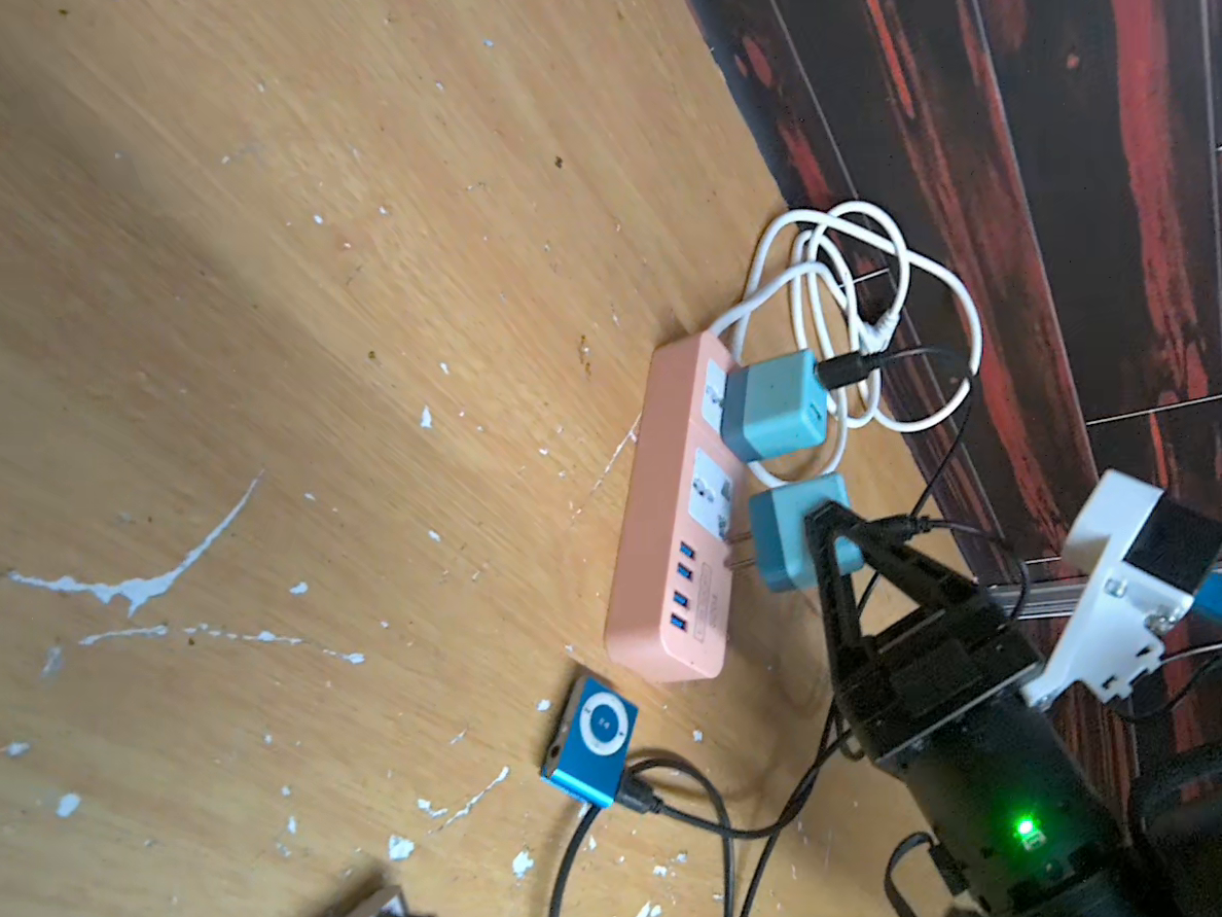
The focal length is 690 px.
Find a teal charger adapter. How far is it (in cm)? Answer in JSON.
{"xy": [778, 401], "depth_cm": 33.2}
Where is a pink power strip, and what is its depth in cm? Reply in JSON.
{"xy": [675, 577], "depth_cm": 29.9}
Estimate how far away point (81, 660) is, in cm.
15.8
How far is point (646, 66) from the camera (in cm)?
38.5
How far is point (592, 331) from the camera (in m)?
0.32
